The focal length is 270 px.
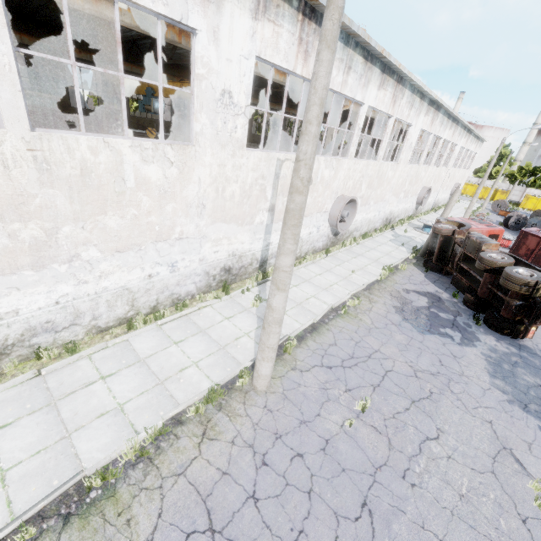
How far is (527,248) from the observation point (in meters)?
16.1

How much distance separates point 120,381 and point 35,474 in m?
2.16

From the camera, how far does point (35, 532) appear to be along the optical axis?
4211mm

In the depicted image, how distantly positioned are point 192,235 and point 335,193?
9.21 meters

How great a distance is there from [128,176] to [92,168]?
32.1 inches

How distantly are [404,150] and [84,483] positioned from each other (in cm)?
2396

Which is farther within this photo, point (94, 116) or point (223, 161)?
point (94, 116)

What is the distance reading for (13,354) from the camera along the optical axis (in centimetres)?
664

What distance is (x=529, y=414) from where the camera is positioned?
7.88m

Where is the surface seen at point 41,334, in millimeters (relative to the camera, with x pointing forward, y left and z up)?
(6918, 5848, -1632)

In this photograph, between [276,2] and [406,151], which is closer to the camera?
[276,2]

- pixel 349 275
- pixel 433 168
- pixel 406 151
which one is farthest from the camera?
pixel 433 168

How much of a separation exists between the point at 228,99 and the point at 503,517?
1196cm

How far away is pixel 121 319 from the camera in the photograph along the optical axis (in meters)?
8.43

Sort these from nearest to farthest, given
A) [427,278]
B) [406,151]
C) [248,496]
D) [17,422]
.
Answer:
[248,496] < [17,422] < [427,278] < [406,151]

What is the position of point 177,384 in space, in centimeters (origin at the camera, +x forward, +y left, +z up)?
(699, 239, -294)

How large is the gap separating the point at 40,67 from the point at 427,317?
88.6 ft

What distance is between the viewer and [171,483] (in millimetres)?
5098

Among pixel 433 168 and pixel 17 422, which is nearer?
pixel 17 422

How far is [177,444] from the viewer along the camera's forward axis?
5.71m

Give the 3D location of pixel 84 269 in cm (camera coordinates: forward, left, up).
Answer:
(704, 483, 3)

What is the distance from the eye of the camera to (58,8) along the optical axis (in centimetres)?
1419

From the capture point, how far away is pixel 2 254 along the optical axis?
5715 millimetres
